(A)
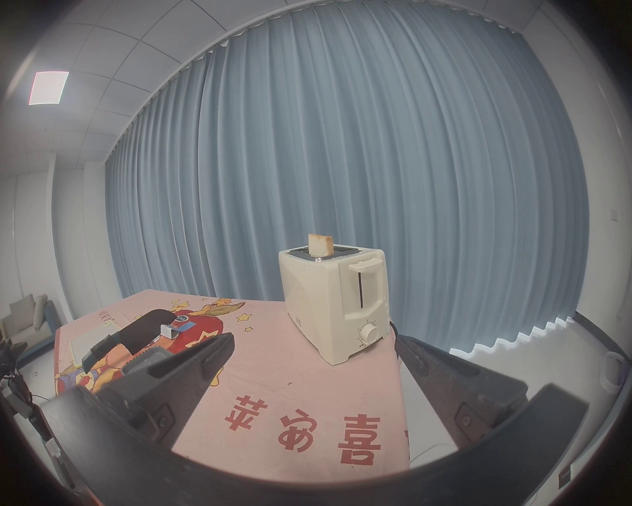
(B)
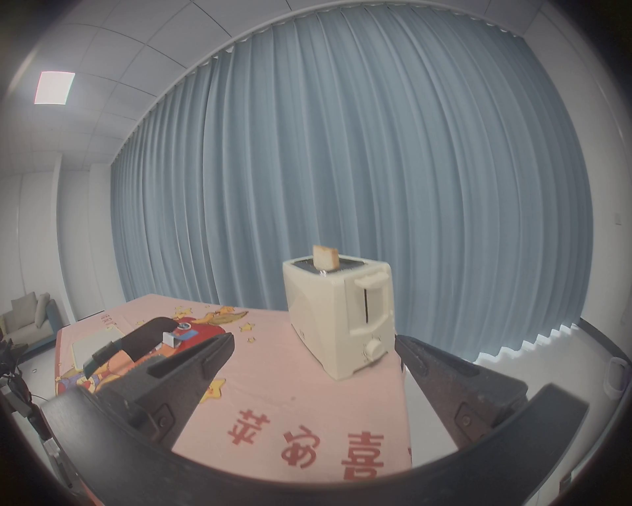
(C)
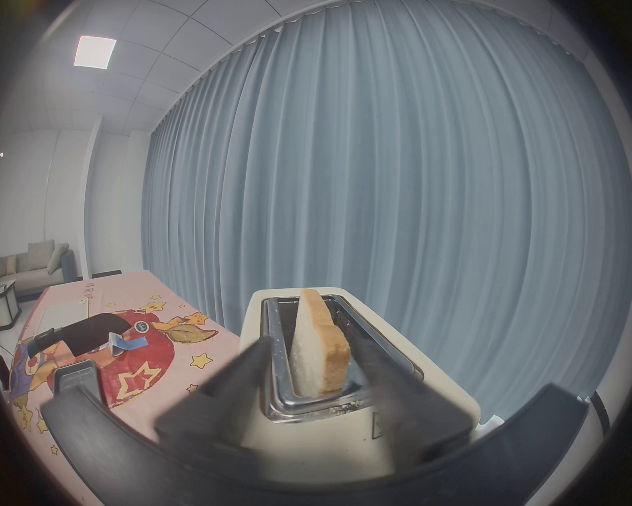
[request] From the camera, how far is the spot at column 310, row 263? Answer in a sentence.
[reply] That's 79.1 cm.
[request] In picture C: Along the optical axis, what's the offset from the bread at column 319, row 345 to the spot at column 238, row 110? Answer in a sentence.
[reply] My estimate is 83.3 cm.
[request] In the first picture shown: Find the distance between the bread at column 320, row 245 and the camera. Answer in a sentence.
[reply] That's 28.2 cm.
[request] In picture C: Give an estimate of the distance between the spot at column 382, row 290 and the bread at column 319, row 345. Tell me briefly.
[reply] roughly 66.6 cm
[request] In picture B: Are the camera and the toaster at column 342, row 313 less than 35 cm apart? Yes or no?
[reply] yes
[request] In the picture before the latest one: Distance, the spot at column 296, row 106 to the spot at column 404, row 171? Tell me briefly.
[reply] Looks like 75.9 cm.
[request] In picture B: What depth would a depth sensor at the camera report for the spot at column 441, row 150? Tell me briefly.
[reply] Approximately 70.2 cm.
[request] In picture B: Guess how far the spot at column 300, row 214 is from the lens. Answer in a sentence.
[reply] That's 93.7 cm.
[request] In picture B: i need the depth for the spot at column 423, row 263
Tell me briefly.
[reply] 82.4 cm, roughly.
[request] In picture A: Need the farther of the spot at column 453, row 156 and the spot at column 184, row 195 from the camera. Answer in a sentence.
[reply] The more distant is the spot at column 184, row 195.
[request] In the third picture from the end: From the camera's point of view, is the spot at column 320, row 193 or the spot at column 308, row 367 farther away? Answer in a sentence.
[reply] It would be the spot at column 320, row 193.
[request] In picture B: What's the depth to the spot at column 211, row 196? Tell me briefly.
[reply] Roughly 105.7 cm.
